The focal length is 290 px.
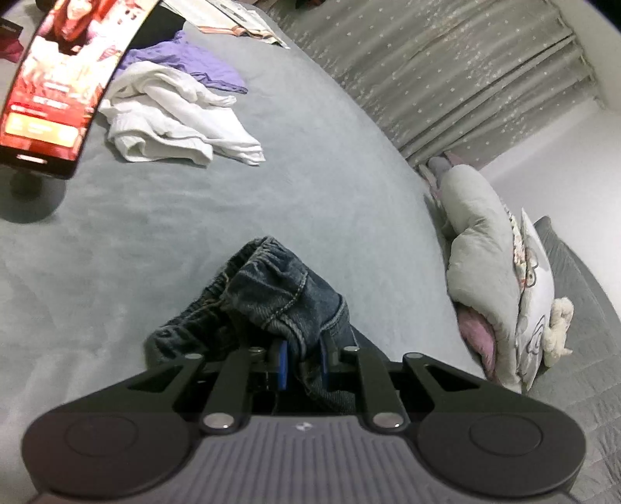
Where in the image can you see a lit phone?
(66,73)

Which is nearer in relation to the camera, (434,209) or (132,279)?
(132,279)

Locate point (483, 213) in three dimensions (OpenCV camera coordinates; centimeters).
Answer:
(64.8, -19.5, 88.2)

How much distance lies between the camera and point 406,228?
0.777m

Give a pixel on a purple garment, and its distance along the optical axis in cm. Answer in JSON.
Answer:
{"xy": [194, 62], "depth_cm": 39.1}

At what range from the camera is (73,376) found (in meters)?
0.134

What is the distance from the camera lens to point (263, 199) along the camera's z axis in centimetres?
36.8

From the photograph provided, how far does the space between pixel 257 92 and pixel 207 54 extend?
0.484 ft

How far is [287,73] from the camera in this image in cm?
78.2

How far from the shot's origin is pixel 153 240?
22.9 centimetres

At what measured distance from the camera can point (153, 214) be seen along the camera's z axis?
240 mm

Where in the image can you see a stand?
(26, 194)

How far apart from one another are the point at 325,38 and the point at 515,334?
2.472 m

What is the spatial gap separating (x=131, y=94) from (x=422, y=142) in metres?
2.475

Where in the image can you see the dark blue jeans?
(280,294)

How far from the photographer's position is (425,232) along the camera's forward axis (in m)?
0.932

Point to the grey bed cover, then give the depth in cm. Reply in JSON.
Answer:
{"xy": [318, 186], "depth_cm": 50.1}

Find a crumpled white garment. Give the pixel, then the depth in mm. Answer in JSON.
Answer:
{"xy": [174, 124], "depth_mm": 276}

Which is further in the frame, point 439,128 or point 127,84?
point 439,128

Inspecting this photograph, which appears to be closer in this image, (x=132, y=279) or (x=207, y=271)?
(x=132, y=279)

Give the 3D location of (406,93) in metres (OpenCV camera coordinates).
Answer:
(0.848, -1.453, 1.973)

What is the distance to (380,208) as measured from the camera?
69.2cm

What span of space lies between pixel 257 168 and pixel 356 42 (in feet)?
7.445
